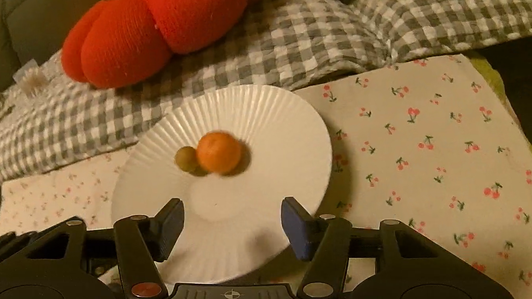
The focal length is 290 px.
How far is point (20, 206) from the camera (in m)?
0.41
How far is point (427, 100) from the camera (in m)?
0.24
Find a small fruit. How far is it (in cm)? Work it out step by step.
Position in the image: (186, 157)
Edges: (182, 147), (189, 173)
Apparent size = √((189 - 182)² + (173 - 147)²) = 27 px
Physical size ≈ 2.6 cm
Depth = focal length · physical size / apparent size = 290 · 2.6 / 27 = 27.9 cm
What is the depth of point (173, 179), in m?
0.30
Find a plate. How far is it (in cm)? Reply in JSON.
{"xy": [272, 114], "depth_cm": 28.1}
